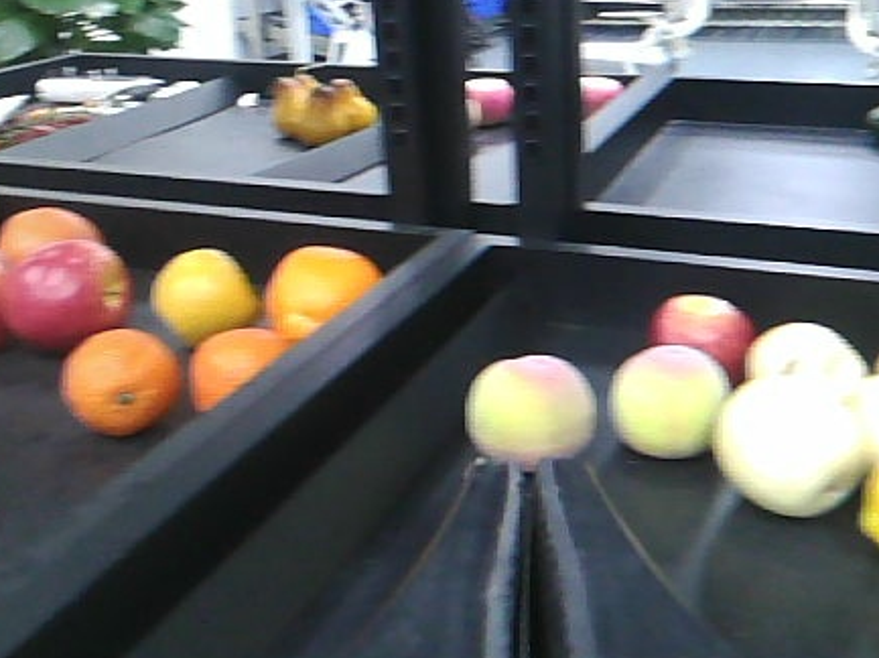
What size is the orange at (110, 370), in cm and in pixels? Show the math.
Actual size ≈ 7.6 cm
Endpoints: (82, 342), (159, 419)
Size in pixels = sqrt((159 - 82)^2 + (419 - 342)^2) = 109 px
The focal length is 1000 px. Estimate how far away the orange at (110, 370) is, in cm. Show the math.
Depth = focal length * actual size / size in pixels = 1000 * 7.6 / 109 = 69.7 cm
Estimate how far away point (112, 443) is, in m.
0.706
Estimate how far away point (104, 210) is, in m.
1.035
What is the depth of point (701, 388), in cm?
65.6
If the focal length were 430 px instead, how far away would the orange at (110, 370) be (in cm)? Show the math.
Depth = focal length * actual size / size in pixels = 430 * 7.6 / 109 = 30.0 cm
